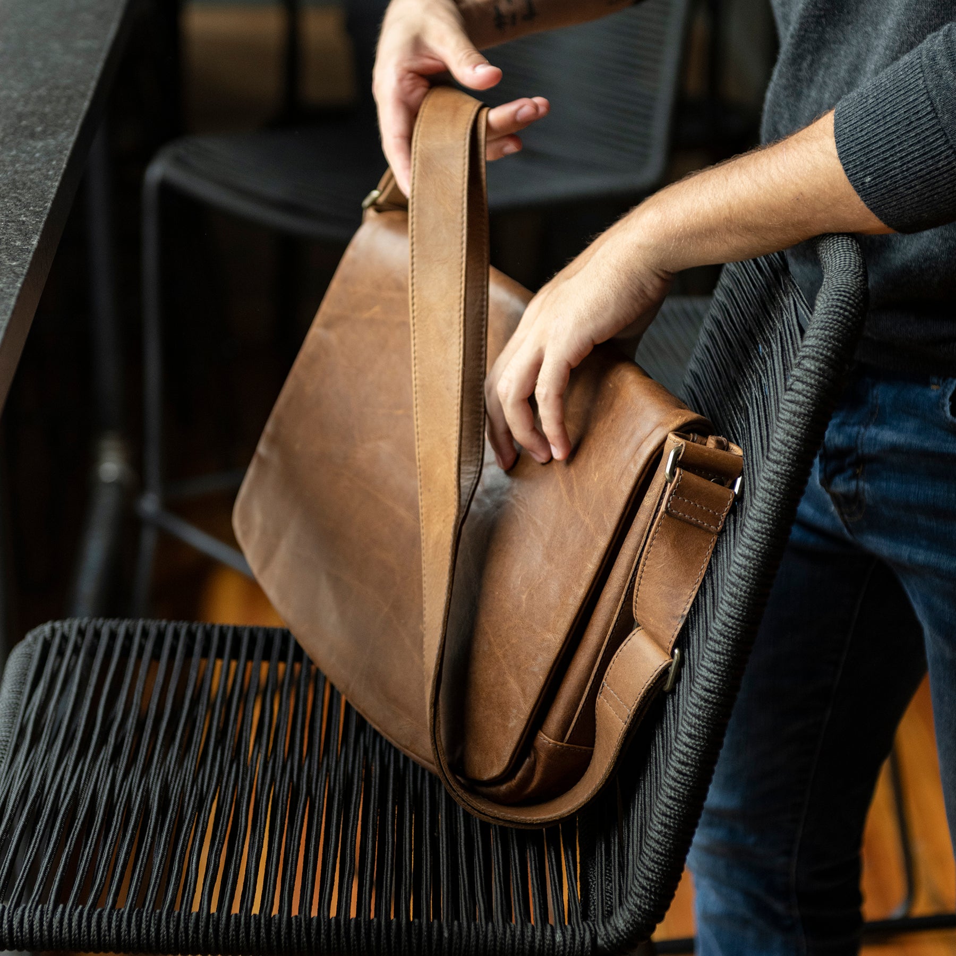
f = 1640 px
The brown leather messenger bag is roughly 1.2 feet across.
The straight-line distance between the brown leather messenger bag at column 463, row 535 and the leather strap loop at column 463, row 454 is 0.3 feet.
The depth of the brown leather messenger bag is 4.1 feet.
